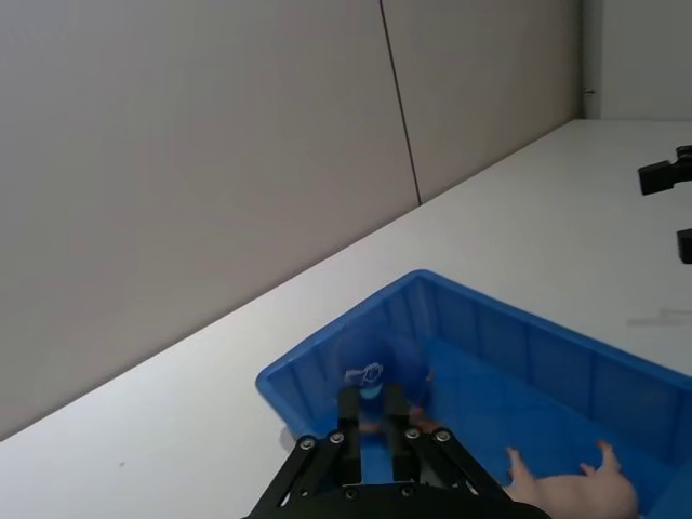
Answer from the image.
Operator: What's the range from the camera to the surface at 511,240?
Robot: Looks like 51.1 centimeters.
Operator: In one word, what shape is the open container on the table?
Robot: Rectangular
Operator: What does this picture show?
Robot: A black robot gripper reaches over a blue plastic bin holding a pink toy with stubby legs and a few other items, on a white surface beside a pale wall.
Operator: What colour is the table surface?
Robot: White
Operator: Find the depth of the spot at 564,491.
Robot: It's roughly 23.0 centimeters from the lens.
